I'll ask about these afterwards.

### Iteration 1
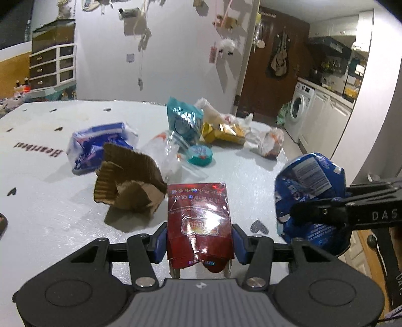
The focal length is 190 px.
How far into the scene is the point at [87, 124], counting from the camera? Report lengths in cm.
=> Approx. 42.6 centimetres.
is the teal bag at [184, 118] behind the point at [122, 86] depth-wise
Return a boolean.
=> False
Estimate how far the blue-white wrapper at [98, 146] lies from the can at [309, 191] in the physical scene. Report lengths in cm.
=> Approx. 33.5 centimetres.
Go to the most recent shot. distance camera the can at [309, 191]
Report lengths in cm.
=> Approx. 16.2 centimetres.
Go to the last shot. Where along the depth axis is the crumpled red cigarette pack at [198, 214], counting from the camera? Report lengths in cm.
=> Approx. 13.9 centimetres.

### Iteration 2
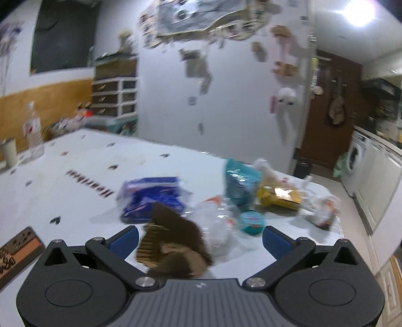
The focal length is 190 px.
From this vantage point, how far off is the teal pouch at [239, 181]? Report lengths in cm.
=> Approx. 33.8 centimetres.
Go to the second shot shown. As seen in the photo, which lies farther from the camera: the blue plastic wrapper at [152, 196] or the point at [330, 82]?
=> The point at [330, 82].
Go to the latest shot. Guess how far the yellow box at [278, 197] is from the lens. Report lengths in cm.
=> Approx. 36.1 centimetres.

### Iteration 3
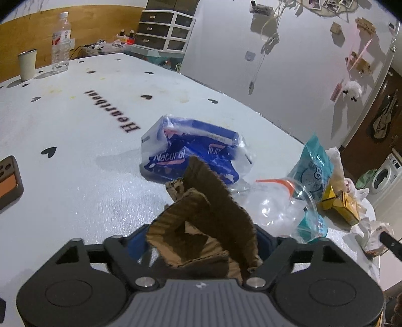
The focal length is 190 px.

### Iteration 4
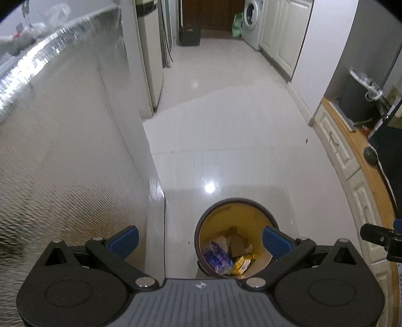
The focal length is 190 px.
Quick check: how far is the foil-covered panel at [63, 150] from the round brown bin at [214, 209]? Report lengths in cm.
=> Approx. 45.9 centimetres.

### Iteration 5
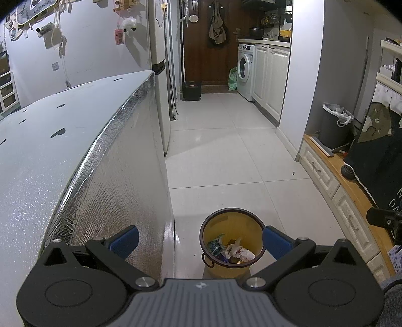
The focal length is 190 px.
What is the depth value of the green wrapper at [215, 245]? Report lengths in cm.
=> Approx. 75.2 centimetres.
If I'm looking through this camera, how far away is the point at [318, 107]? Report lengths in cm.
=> Approx. 106.5 centimetres.
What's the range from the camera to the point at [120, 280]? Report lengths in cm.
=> Approx. 6.2 centimetres.
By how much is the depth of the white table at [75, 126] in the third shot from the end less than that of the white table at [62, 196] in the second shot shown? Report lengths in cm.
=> 10.8 centimetres.
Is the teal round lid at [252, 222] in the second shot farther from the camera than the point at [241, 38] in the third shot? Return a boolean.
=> False
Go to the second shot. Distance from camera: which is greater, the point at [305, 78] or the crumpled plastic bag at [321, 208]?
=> The point at [305, 78].
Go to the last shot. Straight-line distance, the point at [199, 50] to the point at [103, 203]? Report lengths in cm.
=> Approx. 312.6 centimetres.
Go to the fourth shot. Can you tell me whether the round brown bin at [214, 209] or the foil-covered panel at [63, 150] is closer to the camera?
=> The foil-covered panel.
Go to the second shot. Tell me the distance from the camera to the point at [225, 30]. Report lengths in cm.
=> Approx. 81.4 centimetres.
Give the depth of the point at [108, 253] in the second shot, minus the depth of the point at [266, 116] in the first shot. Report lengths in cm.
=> -290.8 centimetres.
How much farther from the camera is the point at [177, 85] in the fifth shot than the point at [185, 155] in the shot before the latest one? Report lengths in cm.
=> 156.0 centimetres.
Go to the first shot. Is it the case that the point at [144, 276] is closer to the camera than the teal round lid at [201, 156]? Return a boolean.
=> True
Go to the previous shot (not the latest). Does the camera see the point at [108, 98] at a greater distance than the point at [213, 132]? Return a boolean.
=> False
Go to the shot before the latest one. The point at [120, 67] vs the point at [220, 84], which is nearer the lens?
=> The point at [120, 67].
